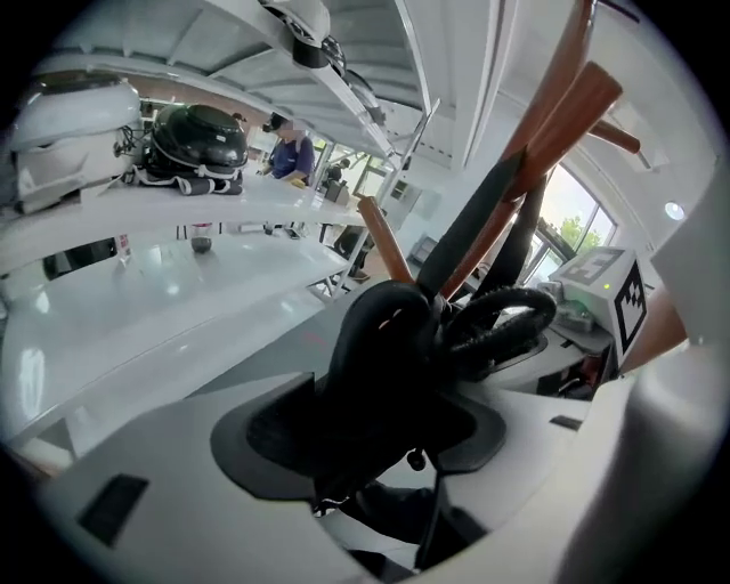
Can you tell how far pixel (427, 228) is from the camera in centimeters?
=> 405.2 centimetres.
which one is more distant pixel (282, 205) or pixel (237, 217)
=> Pixel (282, 205).
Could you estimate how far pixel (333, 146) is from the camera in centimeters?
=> 117.7 centimetres.
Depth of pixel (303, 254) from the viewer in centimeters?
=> 119.6 centimetres.
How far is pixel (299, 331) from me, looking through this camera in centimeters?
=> 110.8 centimetres.
